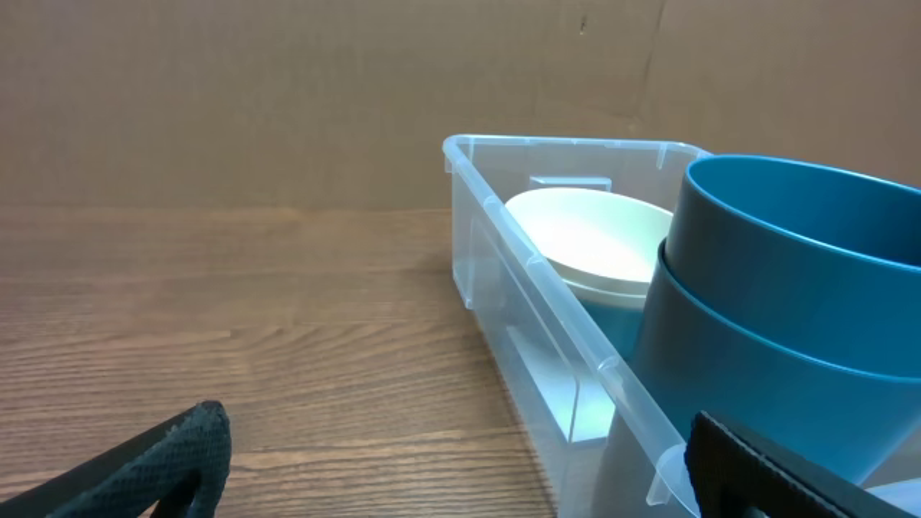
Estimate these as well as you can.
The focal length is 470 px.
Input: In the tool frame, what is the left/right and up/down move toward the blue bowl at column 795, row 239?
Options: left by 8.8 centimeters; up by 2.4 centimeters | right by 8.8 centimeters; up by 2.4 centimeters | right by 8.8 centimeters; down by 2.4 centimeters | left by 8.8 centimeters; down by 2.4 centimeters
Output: right by 8.8 centimeters; up by 2.4 centimeters
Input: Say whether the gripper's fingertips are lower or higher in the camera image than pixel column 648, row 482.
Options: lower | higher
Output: higher
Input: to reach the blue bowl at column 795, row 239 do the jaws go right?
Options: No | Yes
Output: Yes
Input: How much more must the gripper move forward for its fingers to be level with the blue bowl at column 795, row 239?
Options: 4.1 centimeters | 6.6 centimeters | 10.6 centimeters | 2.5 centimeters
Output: 4.1 centimeters
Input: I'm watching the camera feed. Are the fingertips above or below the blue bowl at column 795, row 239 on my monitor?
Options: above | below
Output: below
